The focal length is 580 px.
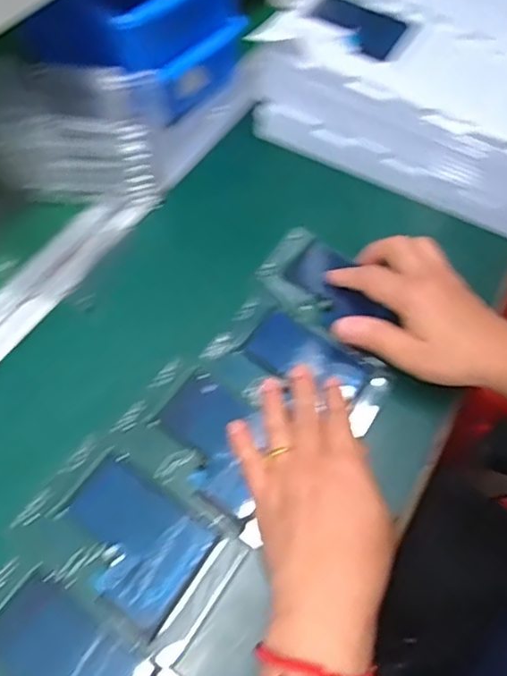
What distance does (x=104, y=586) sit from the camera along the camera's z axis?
36.4 cm

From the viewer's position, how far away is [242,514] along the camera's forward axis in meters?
0.378

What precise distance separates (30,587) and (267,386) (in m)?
0.179

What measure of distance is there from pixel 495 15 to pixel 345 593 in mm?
502

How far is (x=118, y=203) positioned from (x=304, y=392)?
22.0cm

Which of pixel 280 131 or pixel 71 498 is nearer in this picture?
pixel 71 498

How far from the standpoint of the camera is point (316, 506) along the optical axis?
1.083 feet

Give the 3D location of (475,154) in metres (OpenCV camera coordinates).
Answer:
(0.176, -0.146, 0.429)

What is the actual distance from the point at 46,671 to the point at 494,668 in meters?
0.244

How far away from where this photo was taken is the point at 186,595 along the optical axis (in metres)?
0.361

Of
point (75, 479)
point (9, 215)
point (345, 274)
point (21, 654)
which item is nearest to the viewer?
point (21, 654)

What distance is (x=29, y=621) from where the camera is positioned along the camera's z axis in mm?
357

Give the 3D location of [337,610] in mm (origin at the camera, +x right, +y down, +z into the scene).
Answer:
(43, 133, 299)

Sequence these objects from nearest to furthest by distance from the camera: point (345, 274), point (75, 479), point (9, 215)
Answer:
point (75, 479) < point (345, 274) < point (9, 215)

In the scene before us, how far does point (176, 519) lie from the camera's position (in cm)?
37.9

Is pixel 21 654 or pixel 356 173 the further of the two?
pixel 356 173

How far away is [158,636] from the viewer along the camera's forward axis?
352mm

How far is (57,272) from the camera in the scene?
1.535 ft

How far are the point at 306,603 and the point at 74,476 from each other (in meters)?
0.169

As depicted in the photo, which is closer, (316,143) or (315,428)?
(315,428)

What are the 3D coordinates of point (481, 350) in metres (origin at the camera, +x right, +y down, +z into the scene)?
(0.152, 0.007, 0.373)

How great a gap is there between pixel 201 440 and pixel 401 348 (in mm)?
148

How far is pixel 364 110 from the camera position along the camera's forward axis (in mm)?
459
